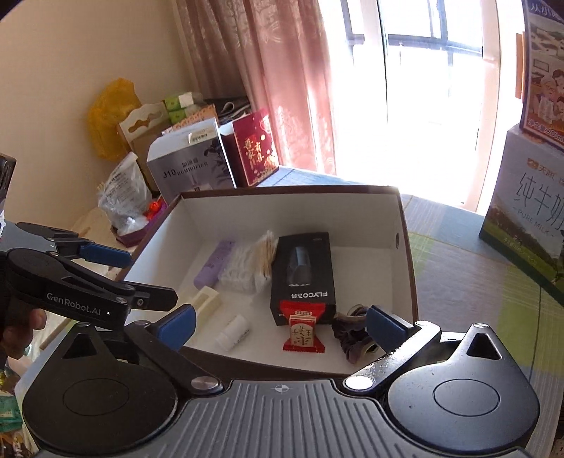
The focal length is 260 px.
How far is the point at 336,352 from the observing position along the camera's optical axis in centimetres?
29.8

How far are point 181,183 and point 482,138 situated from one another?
1.471 meters

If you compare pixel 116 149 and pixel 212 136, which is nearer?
pixel 212 136

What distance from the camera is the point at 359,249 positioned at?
15.96 inches

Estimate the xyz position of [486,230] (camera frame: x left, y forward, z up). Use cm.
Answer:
(-34.8, 34.9, 2.3)

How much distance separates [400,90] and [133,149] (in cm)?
144.1

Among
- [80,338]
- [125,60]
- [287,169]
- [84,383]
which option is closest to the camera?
[84,383]

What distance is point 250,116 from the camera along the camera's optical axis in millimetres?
497

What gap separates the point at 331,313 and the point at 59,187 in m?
1.729

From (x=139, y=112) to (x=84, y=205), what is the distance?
70.9 cm

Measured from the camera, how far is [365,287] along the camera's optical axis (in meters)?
0.355

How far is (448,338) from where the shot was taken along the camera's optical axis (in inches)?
3.08

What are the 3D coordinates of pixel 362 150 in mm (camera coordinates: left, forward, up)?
(-511, 1546, 595)

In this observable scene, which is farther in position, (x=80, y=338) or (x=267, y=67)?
(x=267, y=67)

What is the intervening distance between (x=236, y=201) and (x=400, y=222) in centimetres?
24.0

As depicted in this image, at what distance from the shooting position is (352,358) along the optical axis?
0.867 ft

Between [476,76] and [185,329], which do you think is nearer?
[185,329]

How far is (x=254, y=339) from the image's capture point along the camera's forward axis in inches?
13.02

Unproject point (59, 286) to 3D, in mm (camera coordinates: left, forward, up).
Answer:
(118, 102, -23)

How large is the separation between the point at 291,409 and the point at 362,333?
247 millimetres

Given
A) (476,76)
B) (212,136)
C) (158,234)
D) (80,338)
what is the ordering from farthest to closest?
(476,76)
(212,136)
(158,234)
(80,338)

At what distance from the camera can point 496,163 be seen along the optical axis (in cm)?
104.1

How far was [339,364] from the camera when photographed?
28.5 centimetres
